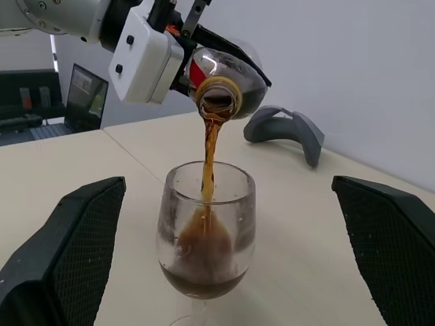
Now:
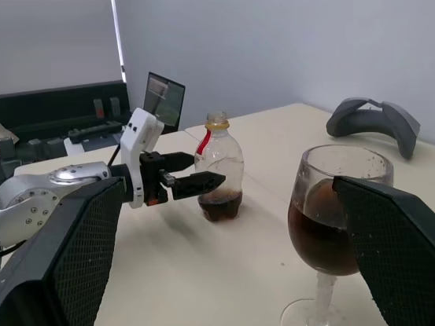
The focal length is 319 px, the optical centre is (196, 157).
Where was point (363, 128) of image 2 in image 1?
[277, 135]
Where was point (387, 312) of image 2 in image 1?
on the gripper
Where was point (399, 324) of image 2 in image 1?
on the gripper
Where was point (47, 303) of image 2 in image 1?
on the gripper
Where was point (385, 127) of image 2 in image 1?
[296, 135]
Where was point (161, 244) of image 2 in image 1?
hidden
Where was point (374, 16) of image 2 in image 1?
[291, 28]
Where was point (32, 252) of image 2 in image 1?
on the gripper
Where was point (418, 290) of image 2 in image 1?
on the gripper
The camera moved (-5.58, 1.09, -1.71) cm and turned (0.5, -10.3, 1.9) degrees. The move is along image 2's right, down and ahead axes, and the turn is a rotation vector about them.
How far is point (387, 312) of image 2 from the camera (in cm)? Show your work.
Same point in image 1: it moves with the camera, so can't triangulate
Estimated depth: about 7.7 cm
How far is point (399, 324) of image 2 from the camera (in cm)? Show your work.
Same point in image 1: it moves with the camera, so can't triangulate
Estimated depth: about 7.2 cm
